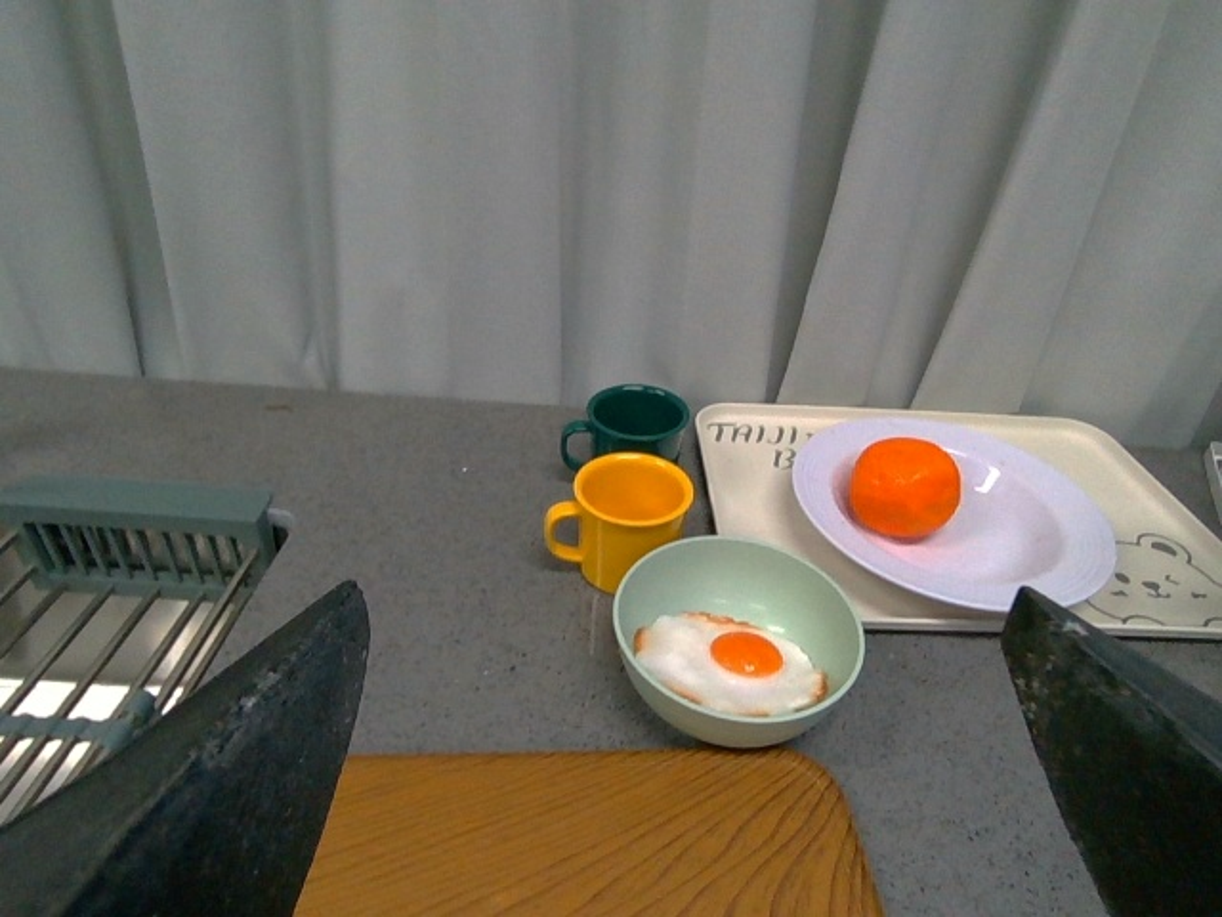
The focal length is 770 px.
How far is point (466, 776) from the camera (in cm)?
37.2
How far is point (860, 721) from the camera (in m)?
0.43
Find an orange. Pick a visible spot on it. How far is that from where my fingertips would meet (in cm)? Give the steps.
Where the fingertips would meet: at (687, 607), depth ≈ 10.2 cm
Orange: at (902, 484), depth ≈ 53.1 cm
Ahead = object depth - fingertip depth = 53.1 - 10.2 = 42.9 cm
Right of the fingertips ≈ 19.4 cm
Down from the fingertips ≈ -0.8 cm
Straight-line distance = √(ahead² + right² + down²) = √(42.9² + 19.4² + (-0.8)²) = 47.1 cm
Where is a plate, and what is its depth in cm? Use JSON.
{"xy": [1032, 537], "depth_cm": 57.6}
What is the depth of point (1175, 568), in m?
0.56
